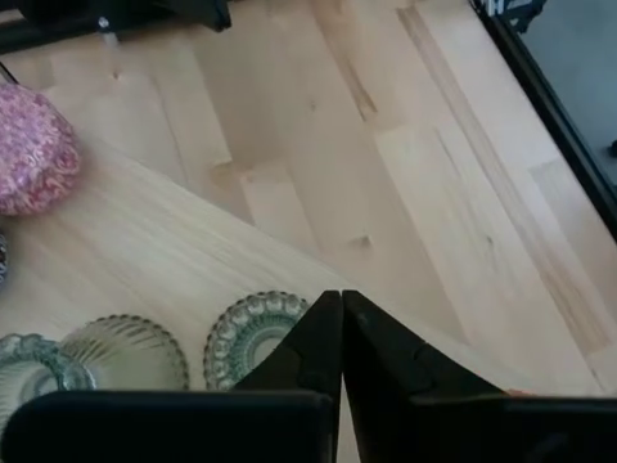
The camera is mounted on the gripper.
<question>Tell me the distance from the viewpoint to the point at (217, 301). Round it.</question>
<answer>about 22 centimetres</answer>
<question>Distance of the point at (477, 58) from the lens? Round it.</question>
<answer>about 47 centimetres</answer>
<question>What's the z-distance of the point at (262, 242) from the camera? Round it.</question>
<answer>about 23 centimetres</answer>
<question>How far from the point at (30, 263) is the point at (310, 57)? Round it.</question>
<answer>about 35 centimetres</answer>
<question>Is the separation between the point at (393, 111) and the camera under 30 centimetres?</question>
<answer>no</answer>
